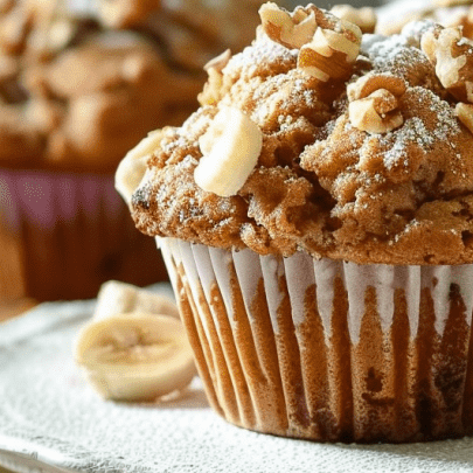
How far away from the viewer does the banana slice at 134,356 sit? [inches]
Approx. 17.3 inches.
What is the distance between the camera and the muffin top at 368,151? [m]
Approx. 0.396 meters.
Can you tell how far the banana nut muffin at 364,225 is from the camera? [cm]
Approx. 39.2 centimeters.
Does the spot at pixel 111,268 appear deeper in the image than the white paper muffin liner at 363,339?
Yes.
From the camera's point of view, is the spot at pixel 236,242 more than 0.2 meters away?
Yes.
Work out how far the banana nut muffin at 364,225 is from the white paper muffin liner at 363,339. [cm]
Approx. 2.6 centimeters.
